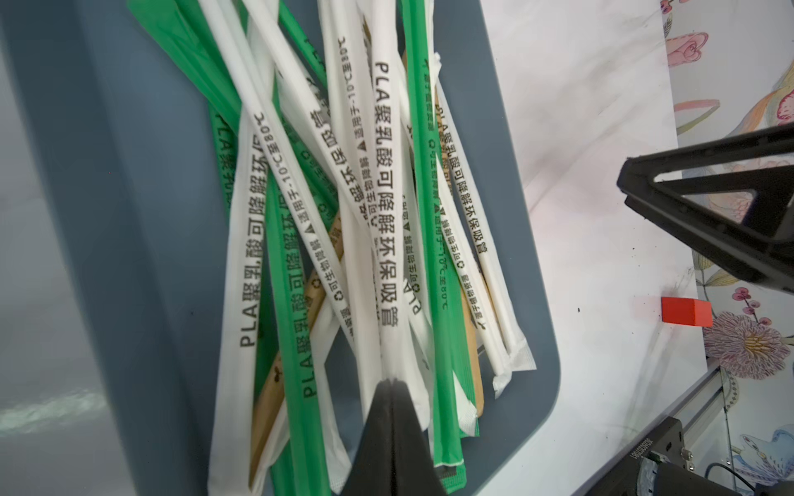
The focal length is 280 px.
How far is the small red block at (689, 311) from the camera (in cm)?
32.9
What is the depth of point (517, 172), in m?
0.161
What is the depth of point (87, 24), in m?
0.103
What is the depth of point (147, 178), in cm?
10.9
